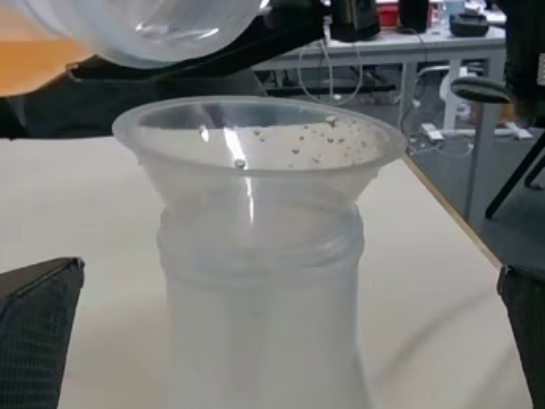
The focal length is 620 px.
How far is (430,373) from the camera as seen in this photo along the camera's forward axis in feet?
0.87

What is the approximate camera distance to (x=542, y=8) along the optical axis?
16.6 cm

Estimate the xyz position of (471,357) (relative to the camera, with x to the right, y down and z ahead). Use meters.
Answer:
(0.089, 0.069, 0.278)

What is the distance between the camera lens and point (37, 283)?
8.1 centimetres

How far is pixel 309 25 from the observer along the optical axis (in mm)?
161

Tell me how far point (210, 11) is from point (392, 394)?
17.3 cm

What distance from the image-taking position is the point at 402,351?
0.908 ft

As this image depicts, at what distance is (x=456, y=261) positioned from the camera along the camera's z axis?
37.0cm

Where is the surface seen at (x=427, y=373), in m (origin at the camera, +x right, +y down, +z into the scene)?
(0.066, 0.073, 0.264)

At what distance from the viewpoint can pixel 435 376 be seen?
0.864ft

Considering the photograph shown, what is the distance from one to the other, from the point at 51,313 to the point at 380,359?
0.21m

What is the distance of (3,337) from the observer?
0.07m

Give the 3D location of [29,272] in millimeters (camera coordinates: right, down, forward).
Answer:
(-36, 10, 91)

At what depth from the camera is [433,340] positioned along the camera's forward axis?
0.29 m
